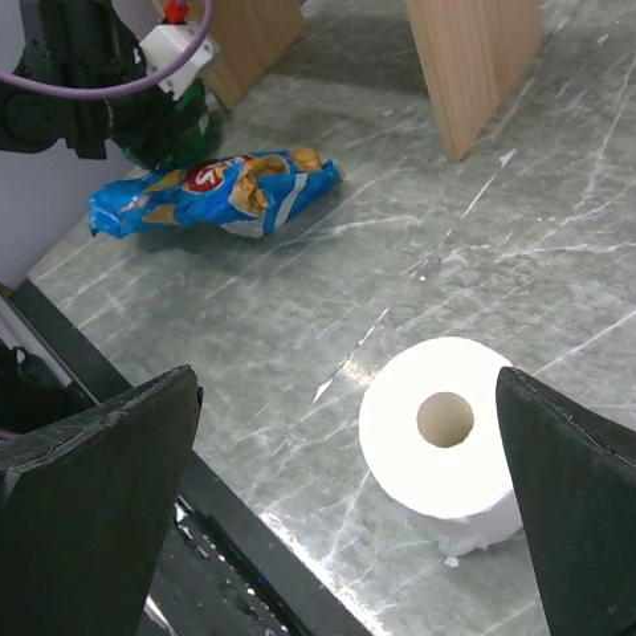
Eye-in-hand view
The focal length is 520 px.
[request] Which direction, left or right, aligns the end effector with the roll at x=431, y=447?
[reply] Right.
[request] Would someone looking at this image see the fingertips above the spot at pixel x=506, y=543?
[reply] Yes.
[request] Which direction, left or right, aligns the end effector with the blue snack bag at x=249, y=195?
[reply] Left.
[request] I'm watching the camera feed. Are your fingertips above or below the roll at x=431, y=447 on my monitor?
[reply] Above.
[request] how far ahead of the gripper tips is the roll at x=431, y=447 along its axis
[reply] 5.5 cm.
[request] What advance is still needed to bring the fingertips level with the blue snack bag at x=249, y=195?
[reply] 31.1 cm.
